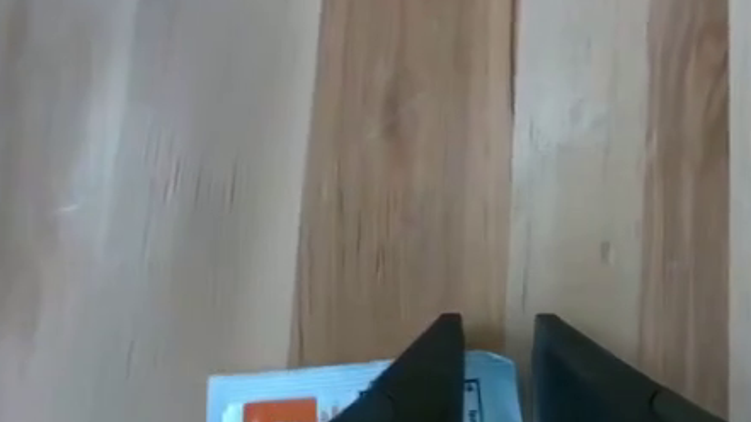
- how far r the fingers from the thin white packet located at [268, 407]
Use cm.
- The gap is 4.6 centimetres.
